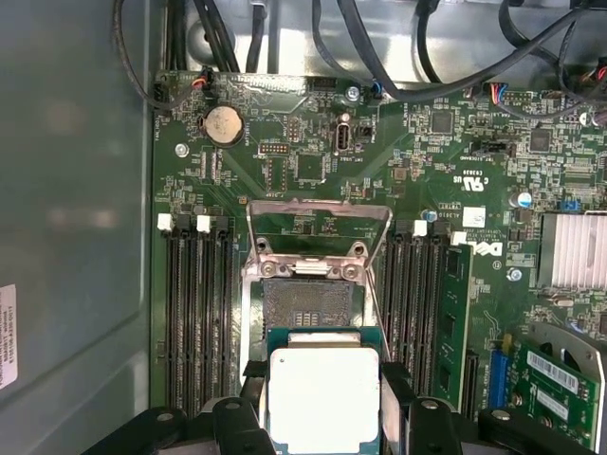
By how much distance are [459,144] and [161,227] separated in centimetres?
17.3

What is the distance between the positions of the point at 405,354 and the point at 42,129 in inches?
8.12

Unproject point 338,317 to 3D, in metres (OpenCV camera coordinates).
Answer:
(0.020, 0.049, 0.216)

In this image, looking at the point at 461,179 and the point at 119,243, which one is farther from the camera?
the point at 461,179

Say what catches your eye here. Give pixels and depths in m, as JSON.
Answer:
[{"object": "open socket", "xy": [309, 309], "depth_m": 0.215}, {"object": "cpu", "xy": [324, 393], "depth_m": 0.141}]

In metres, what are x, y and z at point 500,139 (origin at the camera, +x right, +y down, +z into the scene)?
(0.114, -0.054, 0.216)

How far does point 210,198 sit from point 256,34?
0.103 m

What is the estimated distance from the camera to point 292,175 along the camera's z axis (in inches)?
8.48

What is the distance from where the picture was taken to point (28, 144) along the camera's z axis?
11.5cm

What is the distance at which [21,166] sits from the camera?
0.112m

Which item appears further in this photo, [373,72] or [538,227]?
[538,227]

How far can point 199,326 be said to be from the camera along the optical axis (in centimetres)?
21.8

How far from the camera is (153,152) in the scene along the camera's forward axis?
21.3 cm

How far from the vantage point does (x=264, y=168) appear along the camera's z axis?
21.5 cm

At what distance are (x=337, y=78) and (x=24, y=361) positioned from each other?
0.193m

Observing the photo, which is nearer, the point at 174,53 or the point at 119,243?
the point at 119,243

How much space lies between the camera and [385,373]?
0.436ft

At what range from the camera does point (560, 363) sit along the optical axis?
0.565 ft
